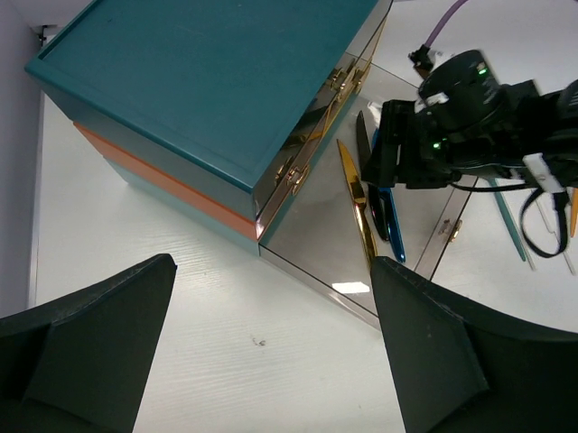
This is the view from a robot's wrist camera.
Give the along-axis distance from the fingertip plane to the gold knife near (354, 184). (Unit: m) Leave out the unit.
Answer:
0.295
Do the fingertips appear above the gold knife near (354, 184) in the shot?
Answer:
no
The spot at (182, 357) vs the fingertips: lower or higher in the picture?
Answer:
lower
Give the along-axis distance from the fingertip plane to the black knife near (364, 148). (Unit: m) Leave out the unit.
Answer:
0.352
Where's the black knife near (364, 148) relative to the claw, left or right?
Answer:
right
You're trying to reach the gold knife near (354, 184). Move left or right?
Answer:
right
